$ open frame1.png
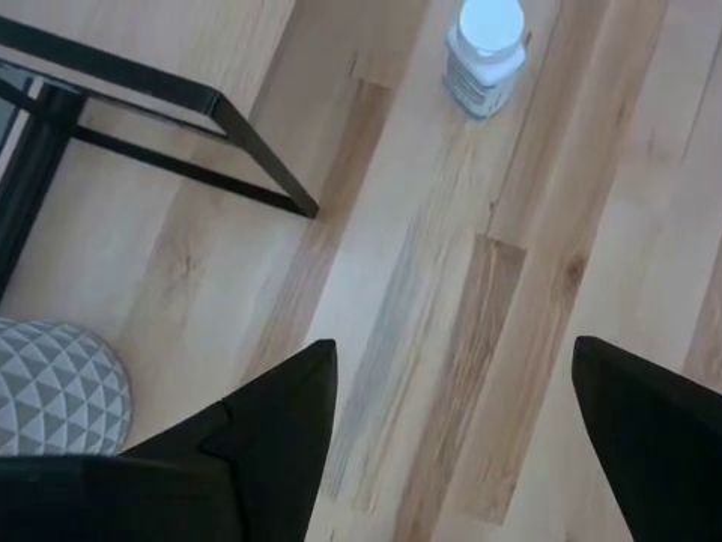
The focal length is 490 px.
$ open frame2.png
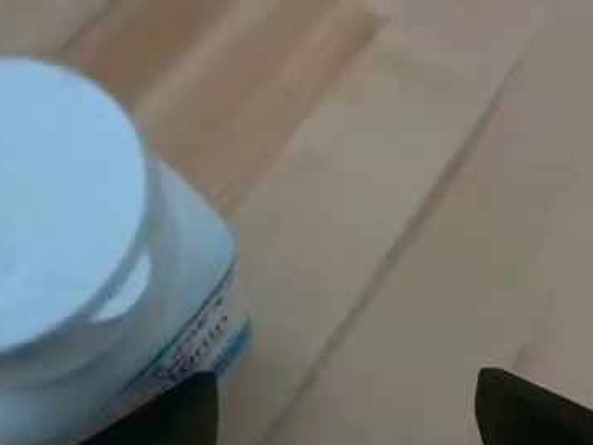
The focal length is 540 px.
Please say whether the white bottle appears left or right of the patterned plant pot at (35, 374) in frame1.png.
Right.
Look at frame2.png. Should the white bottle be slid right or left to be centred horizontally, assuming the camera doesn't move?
Right.
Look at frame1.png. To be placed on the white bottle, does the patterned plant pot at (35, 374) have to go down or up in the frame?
Up.
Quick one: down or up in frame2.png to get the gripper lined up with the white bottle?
Up.
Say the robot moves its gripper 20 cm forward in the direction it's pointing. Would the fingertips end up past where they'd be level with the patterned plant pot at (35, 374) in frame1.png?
Yes.
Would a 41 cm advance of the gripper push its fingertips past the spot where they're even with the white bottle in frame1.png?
Yes.
